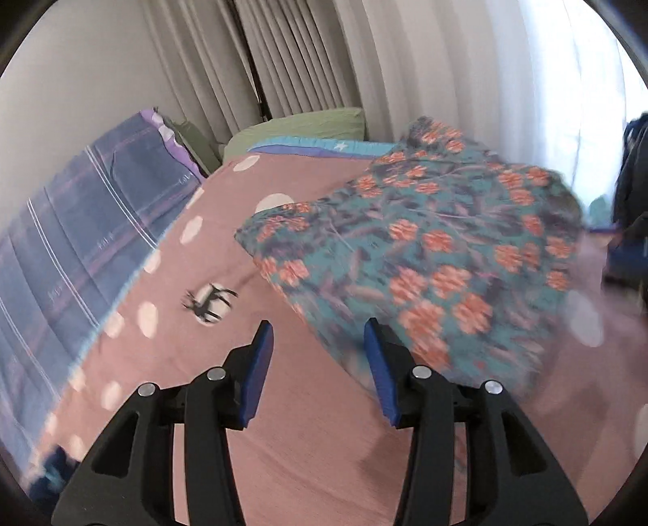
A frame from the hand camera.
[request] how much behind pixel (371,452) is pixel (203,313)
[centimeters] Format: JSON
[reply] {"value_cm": 17.7}
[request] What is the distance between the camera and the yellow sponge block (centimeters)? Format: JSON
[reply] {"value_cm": null}
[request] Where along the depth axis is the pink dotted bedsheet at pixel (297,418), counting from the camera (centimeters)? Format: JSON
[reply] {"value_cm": 13.2}
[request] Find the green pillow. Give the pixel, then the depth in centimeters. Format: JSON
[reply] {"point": [300, 128], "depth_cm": 57.5}
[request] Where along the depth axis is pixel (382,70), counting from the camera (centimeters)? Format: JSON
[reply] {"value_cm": 55.3}
